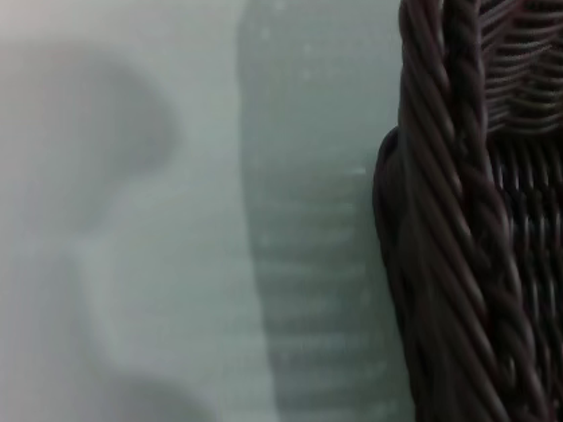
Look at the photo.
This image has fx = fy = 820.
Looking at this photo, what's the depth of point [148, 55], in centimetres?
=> 25.1 centimetres from the camera.
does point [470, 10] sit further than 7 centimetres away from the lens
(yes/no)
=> yes
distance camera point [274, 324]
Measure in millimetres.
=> Maybe 241 millimetres.
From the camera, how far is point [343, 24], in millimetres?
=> That's 279 millimetres.
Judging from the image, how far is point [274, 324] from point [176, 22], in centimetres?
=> About 9.8 centimetres apart.
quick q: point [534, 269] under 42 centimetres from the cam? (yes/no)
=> yes
